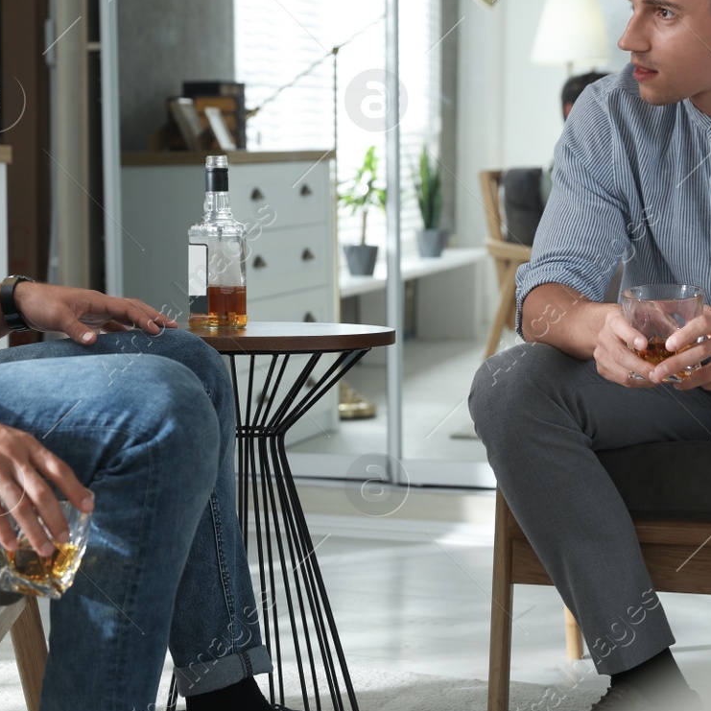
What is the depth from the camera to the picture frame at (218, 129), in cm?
402.3
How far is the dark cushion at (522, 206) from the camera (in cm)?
365.0
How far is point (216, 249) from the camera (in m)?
2.053
